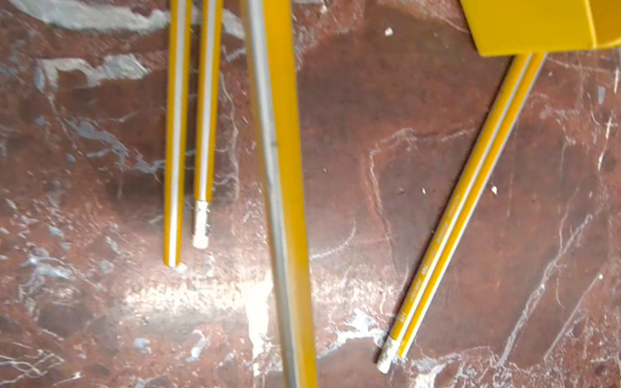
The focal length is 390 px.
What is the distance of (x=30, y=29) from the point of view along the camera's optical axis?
14.0 centimetres

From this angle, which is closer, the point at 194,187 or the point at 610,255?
the point at 194,187

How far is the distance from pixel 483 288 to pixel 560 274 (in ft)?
0.195

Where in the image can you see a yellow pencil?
[285, 207]

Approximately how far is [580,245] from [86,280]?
27.7cm

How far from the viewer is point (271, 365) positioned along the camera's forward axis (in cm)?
19.2

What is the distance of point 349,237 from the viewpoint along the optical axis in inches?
7.59

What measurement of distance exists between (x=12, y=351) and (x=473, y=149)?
227mm

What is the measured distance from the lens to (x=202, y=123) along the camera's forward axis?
15.6 cm

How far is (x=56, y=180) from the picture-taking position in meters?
0.149

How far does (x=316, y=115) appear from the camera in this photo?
176mm

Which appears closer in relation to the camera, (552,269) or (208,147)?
(208,147)

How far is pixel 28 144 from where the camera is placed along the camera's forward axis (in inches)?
5.69

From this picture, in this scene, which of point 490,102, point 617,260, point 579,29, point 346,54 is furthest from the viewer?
point 617,260

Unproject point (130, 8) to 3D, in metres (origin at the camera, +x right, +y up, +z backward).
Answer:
(-0.064, 0.060, -0.148)

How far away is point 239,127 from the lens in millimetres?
167

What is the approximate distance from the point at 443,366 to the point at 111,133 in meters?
0.214

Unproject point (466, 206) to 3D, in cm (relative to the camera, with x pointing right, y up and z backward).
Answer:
(8.1, -0.7, -20.4)
